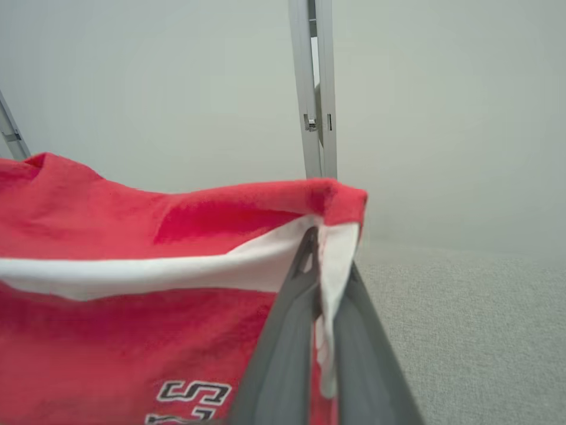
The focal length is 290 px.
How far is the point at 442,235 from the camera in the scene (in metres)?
0.654

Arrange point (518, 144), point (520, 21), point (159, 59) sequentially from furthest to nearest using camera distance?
point (159, 59), point (518, 144), point (520, 21)

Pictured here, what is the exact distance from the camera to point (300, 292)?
0.076 meters

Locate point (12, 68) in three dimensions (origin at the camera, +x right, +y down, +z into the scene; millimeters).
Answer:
(-795, -423, 889)

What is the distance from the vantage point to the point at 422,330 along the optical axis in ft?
0.869

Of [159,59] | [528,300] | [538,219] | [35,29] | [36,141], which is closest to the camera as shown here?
[528,300]

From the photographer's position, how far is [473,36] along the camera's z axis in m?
0.468

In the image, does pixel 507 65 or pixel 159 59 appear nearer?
pixel 507 65

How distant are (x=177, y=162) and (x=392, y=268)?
67.8 cm

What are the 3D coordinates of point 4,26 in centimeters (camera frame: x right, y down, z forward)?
(-77.1, -51.4, 82.6)

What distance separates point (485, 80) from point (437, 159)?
16.6 centimetres

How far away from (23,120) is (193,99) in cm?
66.7

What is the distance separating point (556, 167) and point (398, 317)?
1.668 feet

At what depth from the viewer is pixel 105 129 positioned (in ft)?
2.876

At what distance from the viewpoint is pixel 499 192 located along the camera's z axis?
1.850 ft

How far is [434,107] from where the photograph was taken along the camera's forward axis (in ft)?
1.777

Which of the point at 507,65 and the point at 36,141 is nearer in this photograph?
the point at 507,65

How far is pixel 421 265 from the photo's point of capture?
357 mm

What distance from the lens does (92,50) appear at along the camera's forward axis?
763 mm

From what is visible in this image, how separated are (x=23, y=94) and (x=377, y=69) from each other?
3.432ft

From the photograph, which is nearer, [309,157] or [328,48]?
[328,48]

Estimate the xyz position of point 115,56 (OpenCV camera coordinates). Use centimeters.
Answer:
(-41.2, -38.5, 74.7)

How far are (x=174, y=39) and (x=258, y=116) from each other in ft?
0.820
